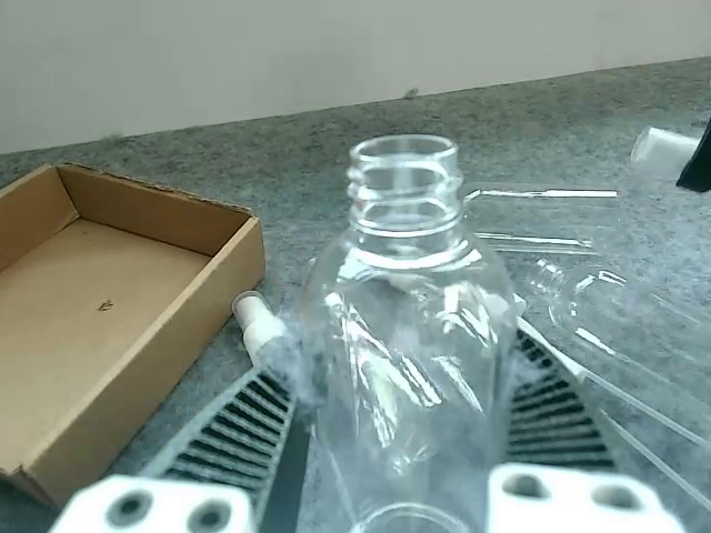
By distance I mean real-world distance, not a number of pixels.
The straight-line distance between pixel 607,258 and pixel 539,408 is 24 cm.
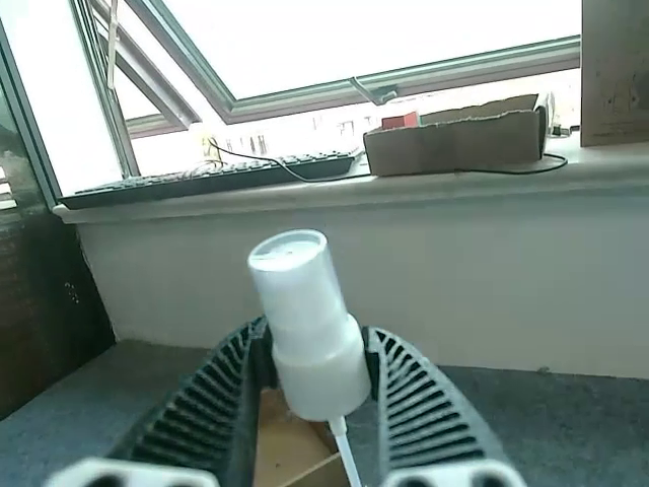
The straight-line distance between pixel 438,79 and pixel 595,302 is 44 cm.
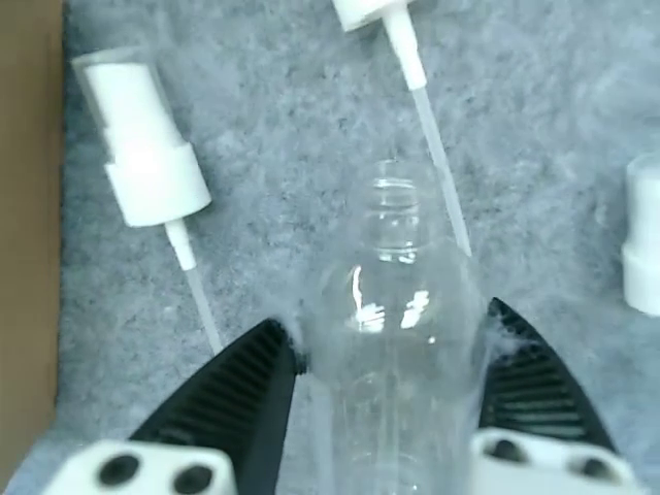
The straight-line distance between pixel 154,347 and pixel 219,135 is 8 cm.
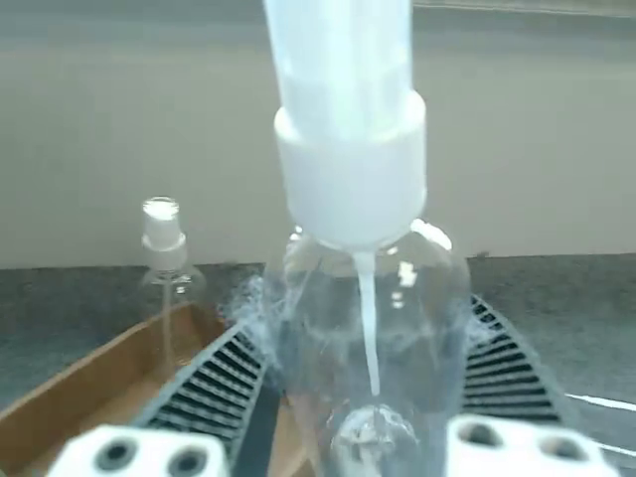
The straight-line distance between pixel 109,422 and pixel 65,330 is 12 cm.
